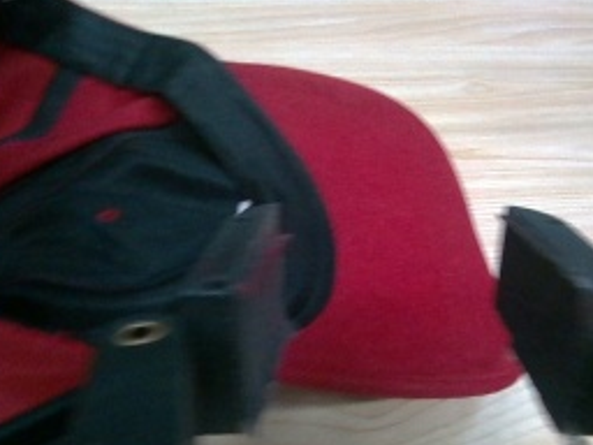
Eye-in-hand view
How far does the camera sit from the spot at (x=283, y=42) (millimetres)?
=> 324 millimeters
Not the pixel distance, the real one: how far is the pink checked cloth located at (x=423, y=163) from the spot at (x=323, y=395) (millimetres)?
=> not in this picture
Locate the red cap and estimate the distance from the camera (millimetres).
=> (x=364, y=219), 226 millimeters
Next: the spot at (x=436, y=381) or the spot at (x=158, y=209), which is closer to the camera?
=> the spot at (x=436, y=381)
